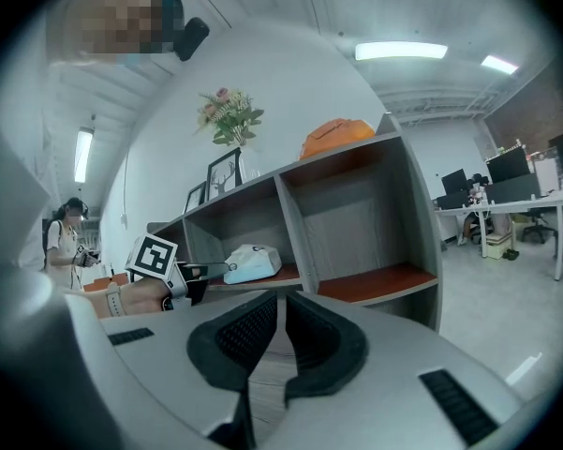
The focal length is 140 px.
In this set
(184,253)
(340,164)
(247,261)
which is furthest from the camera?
(184,253)

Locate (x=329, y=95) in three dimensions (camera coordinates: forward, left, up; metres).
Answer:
(0.351, -0.155, 0.426)

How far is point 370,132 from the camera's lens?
0.21 meters

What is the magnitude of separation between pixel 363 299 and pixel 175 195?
82.5cm

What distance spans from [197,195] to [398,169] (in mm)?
641

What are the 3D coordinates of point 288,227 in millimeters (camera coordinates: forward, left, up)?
(266, -14, -4)

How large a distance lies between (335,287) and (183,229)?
1.891ft

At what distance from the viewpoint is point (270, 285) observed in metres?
0.28

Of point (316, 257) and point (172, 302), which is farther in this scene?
point (316, 257)

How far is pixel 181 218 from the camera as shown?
37.9 centimetres

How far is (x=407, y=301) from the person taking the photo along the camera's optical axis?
286 millimetres

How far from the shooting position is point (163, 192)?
2.133 ft

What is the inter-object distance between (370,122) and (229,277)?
57.5 cm

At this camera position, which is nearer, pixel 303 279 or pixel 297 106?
pixel 303 279

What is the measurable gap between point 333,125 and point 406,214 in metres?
0.26

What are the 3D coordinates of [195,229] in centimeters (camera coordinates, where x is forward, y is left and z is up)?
(40.4, 26.9, -1.4)

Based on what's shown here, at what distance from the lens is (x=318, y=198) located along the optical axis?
1.208 feet

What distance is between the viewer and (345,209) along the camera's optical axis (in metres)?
0.35

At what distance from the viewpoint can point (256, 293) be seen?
9.8 centimetres

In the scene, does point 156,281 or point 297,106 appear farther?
point 297,106

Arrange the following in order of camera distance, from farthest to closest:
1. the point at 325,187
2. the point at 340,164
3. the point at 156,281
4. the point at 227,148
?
1. the point at 227,148
2. the point at 325,187
3. the point at 340,164
4. the point at 156,281

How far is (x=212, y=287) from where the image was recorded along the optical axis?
0.35m

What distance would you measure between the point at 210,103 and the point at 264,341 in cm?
47.6
